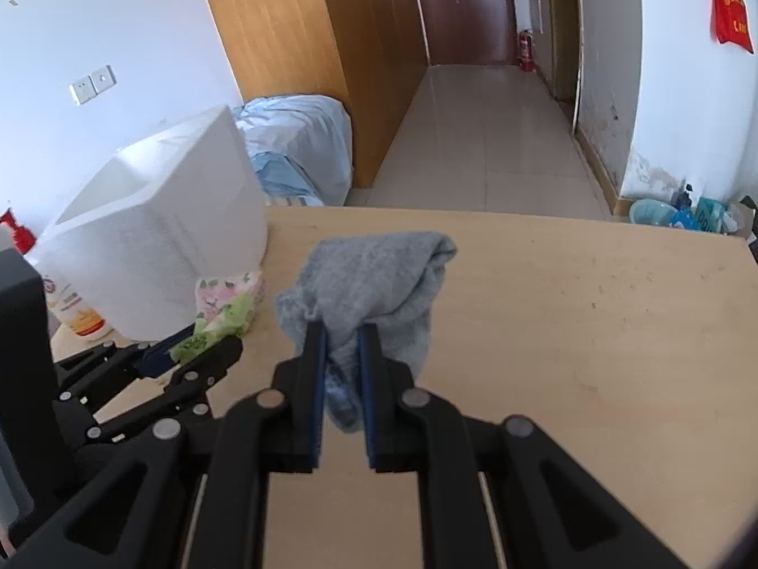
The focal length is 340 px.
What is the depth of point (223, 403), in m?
0.245
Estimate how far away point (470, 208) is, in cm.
145.7
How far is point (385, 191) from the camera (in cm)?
169.3
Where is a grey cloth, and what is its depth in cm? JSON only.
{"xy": [374, 278], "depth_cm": 12.8}
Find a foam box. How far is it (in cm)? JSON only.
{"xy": [163, 234], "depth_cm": 21.1}
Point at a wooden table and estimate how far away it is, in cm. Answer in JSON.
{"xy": [591, 323], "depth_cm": 21.7}
